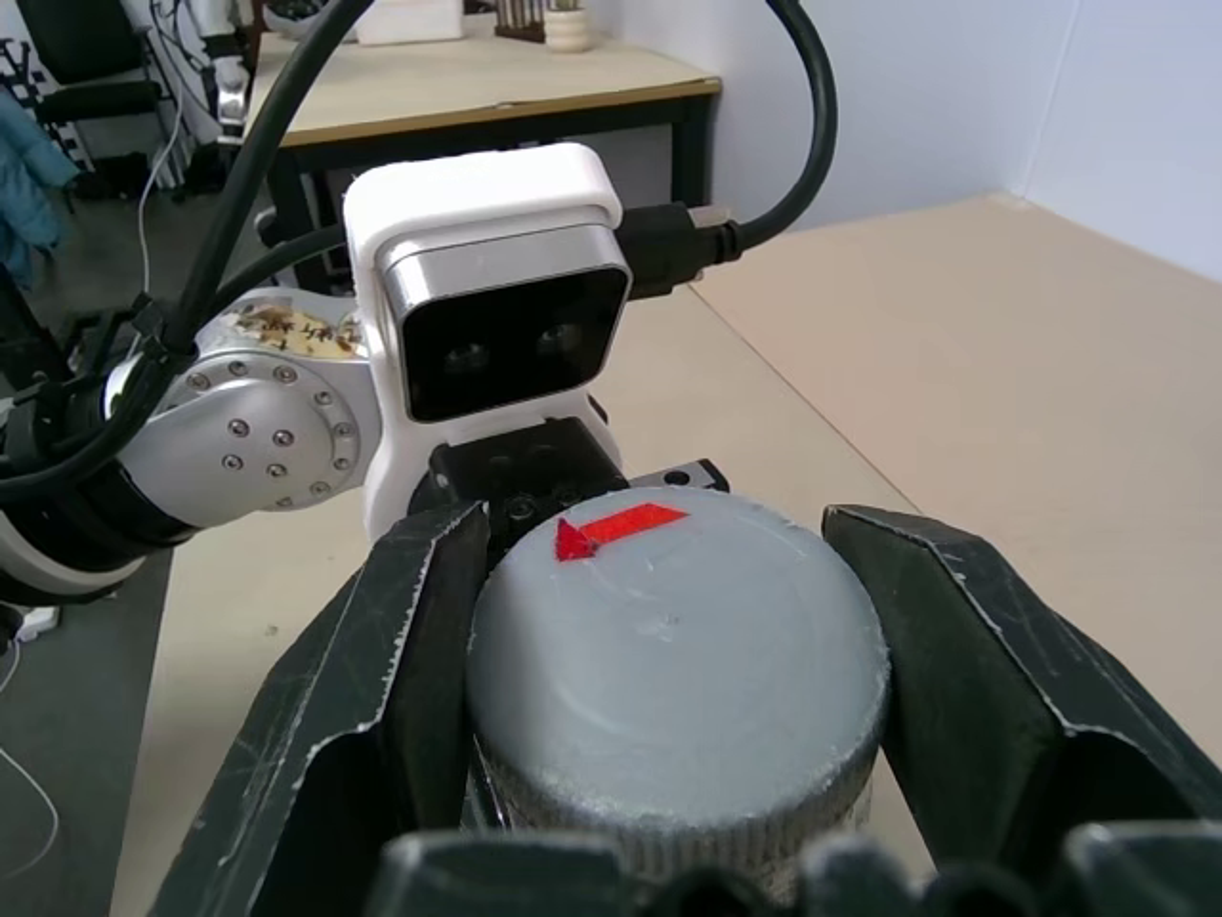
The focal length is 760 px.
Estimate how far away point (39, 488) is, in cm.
20.2
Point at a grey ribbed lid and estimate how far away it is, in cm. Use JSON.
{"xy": [676, 688], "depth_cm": 7.8}
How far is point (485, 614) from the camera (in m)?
0.090
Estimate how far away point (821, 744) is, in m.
0.074
